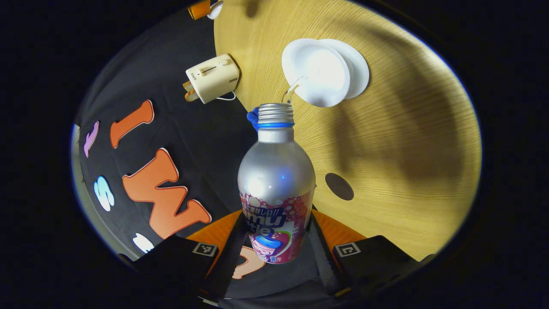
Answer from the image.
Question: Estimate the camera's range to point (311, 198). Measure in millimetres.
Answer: Depth: 101 mm.

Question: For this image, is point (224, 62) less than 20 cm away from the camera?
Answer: Nope.

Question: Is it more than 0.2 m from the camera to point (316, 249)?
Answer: Nope.

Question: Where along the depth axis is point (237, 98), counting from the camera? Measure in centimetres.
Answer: The depth is 57.0 cm.

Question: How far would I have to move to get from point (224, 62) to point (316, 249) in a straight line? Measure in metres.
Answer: My estimate is 0.507 m.

